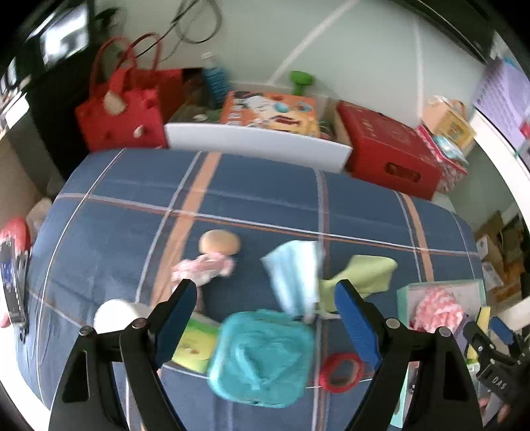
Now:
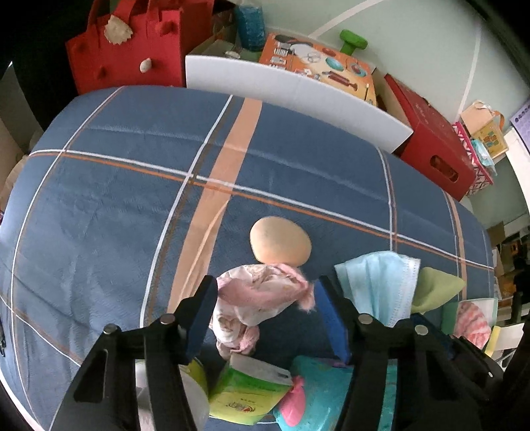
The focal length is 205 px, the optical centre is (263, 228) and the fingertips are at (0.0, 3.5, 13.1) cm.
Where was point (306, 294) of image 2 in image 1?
[223, 265]
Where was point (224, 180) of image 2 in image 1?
[190, 211]
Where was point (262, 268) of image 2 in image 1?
[203, 255]
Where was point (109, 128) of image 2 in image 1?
[117, 181]
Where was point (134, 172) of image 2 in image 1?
[135, 210]
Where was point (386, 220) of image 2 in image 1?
[316, 225]
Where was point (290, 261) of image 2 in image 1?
[222, 251]
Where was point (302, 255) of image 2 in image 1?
[232, 248]
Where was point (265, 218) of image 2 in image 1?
[211, 230]
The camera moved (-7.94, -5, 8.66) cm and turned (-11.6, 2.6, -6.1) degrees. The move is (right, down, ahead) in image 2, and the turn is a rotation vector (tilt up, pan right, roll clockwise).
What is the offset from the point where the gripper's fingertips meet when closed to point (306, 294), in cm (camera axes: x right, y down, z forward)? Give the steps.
Match in image 1: (223, 265)
Lens distortion: small
With the camera's turn undone = (223, 265) rotated by (11.6, -2.6, 6.1) degrees = (212, 218)
Disparity in x = 212 - 306 = -94 px
Pixels from centre = 212 - 263 = -51 px
Depth = (focal length * move right - pixels from centre * move ahead) / disparity = (205 * (-7.94) - (-51) * 8.66) / (-94) = (-1627.7 - (-441.66)) / (-94) = -1186.04 / (-94) = 12.6 cm
Right of the camera ~ 2.8 cm
Down from the camera ~ 4.3 cm
Offset = (right, down, depth) - fingertips = (2.8, 4.3, 12.6) - (0.0, 3.5, 13.1) = (2.8, 0.8, -0.5) cm
Between the fingers? maybe
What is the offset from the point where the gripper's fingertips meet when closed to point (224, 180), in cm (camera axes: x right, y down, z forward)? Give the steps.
Match in image 1: (190, 211)
Lens distortion: too large to triangulate
Estimated depth ~ 18.8 cm
Right of the camera ~ -3.8 cm
Down from the camera ~ -4.5 cm
Offset = (right, down, depth) - fingertips = (-3.8, -4.5, 18.8) - (0.0, 3.5, 13.1) = (-3.8, -8.0, 5.7) cm
Between the fingers? no
